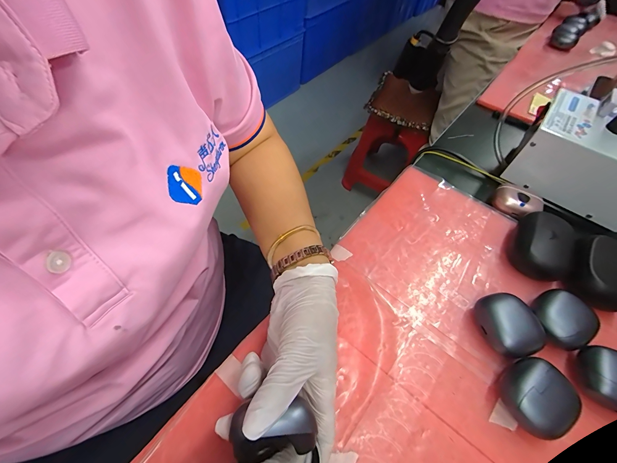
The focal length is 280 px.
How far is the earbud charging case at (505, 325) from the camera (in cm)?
27.1
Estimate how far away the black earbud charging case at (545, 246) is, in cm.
32.6
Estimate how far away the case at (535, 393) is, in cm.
23.5
